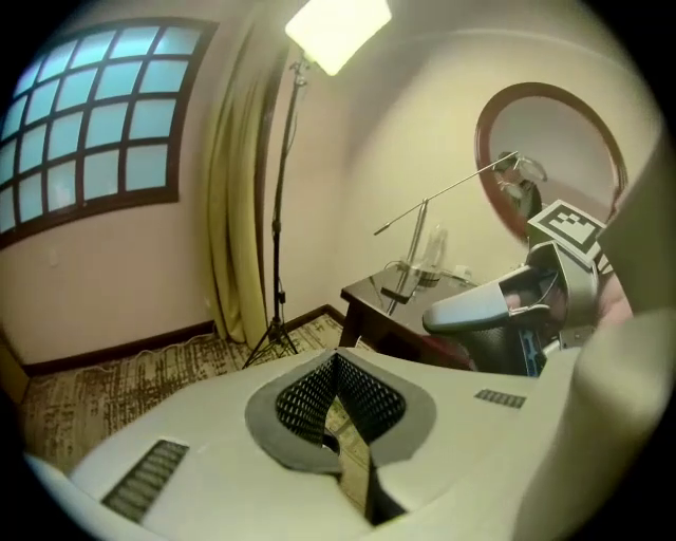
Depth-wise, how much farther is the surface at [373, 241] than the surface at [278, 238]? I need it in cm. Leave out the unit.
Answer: 42.9
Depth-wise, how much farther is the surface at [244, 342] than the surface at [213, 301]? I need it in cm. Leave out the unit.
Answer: 15.0
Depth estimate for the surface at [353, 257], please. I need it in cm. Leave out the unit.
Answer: 110.6
